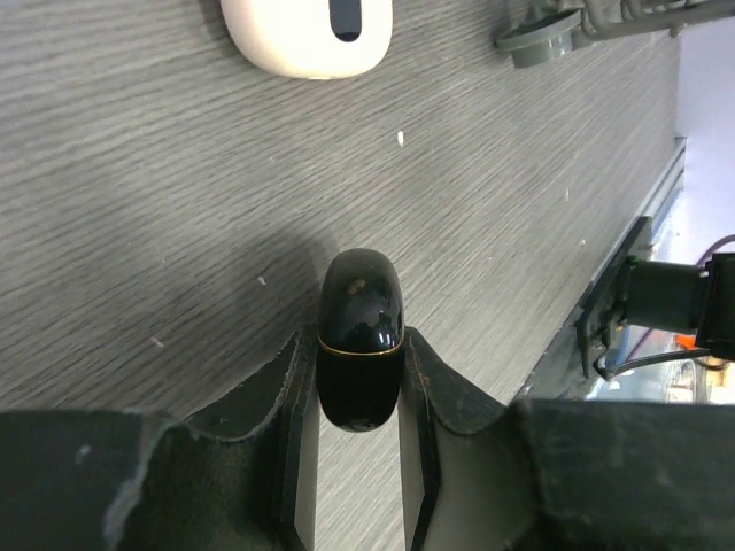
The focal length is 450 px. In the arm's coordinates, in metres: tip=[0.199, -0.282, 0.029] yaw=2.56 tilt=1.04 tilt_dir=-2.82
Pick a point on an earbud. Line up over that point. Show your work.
Earbud: at (361, 303)
Going straight down, the gripper lands at: (326, 325)
Offset right in the image ~ -0.023 m, after correcting for the viewing angle (in raw pixels, the point is right of the landing spot)
Offset up in the image ~ 0.016 m
Image right, in the arm's axes = (cos(yaw), sin(yaw)) = (cos(2.56), sin(2.56)) = (-0.836, 0.549)
Image up, in the arm's axes = (-sin(yaw), cos(yaw)) = (-0.549, -0.836)
Move = offset right * image right + offset up * image up = -0.023 * (-0.836, 0.549) + 0.016 * (-0.549, -0.836) = (0.010, -0.026) m
Target = tip + move = (0.199, -0.282) + (0.010, -0.026) = (0.209, -0.308) m
Length of the move = sqrt(0.010**2 + (-0.026)**2) = 0.028 m
Already lined up (within 0.02 m)? 0.028 >= 0.02, so no
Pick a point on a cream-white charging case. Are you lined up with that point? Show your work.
Cream-white charging case: at (296, 39)
Going straight down, the gripper lands at: (326, 325)
Offset right in the image ~ -0.031 m
Offset up in the image ~ 0.081 m
Image right, in the arm's axes = (cos(yaw), sin(yaw)) = (cos(2.56), sin(2.56)) = (-0.836, 0.549)
Image up, in the arm's axes = (-sin(yaw), cos(yaw)) = (-0.549, -0.836)
Move = offset right * image right + offset up * image up = -0.031 * (-0.836, 0.549) + 0.081 * (-0.549, -0.836) = (-0.019, -0.085) m
Target = tip + move = (0.199, -0.282) + (-0.019, -0.085) = (0.180, -0.367) m
Length of the move = sqrt((-0.019)**2 + (-0.085)**2) = 0.087 m
Lined up (within 0.02 m)? 0.087 >= 0.02, so no
